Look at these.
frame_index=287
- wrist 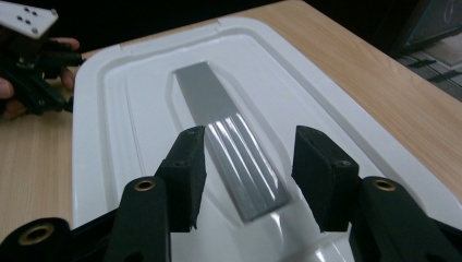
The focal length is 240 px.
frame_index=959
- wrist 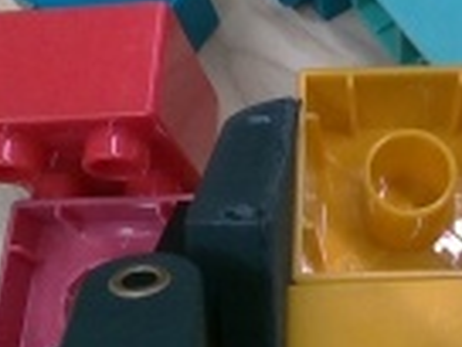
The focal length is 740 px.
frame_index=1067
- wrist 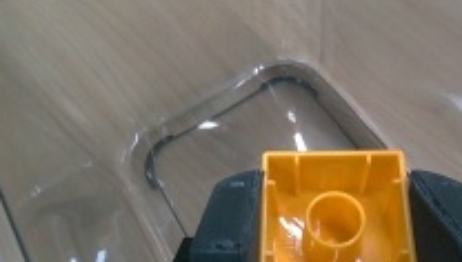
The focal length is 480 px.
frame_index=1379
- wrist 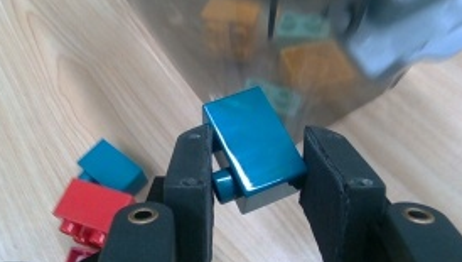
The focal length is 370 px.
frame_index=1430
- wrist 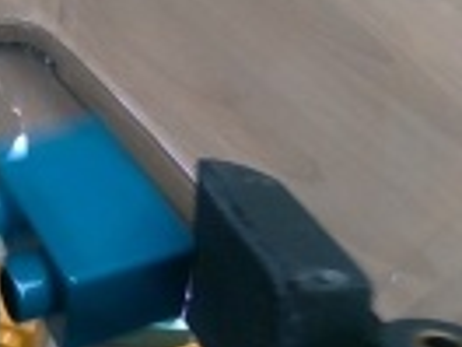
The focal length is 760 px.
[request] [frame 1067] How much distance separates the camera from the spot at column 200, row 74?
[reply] 29.1 cm.
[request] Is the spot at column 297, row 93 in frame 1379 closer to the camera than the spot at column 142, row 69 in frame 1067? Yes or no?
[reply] Yes.
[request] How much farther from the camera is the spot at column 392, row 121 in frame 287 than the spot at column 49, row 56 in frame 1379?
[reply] 5.4 cm.
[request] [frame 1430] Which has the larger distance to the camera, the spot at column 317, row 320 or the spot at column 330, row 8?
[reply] The spot at column 330, row 8.
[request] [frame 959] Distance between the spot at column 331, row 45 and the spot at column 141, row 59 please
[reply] 4.3 cm.
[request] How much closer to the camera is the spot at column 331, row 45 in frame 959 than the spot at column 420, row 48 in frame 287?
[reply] 132.3 cm.
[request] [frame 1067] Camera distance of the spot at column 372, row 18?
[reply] 22.9 cm.
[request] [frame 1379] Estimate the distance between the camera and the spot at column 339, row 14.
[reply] 10.1 cm.
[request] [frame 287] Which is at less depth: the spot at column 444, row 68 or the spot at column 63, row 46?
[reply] The spot at column 63, row 46.
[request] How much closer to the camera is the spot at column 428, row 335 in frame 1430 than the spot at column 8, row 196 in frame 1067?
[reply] 4.2 cm.
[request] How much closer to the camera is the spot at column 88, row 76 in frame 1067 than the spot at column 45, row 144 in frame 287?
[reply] 6.6 cm.
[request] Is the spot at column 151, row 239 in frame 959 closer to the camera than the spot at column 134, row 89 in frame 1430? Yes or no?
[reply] Yes.
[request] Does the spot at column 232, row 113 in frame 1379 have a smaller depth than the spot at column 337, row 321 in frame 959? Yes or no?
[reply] No.
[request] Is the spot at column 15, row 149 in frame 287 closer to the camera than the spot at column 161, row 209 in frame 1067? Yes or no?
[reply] No.
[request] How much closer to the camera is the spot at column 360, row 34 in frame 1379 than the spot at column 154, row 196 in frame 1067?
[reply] 14.5 cm.
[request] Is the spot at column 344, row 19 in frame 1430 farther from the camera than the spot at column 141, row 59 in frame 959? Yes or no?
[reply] Yes.
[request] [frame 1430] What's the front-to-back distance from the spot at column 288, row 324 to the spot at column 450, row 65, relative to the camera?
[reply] 10.8 cm.
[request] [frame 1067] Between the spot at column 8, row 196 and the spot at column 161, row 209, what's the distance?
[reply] 13.6 cm.
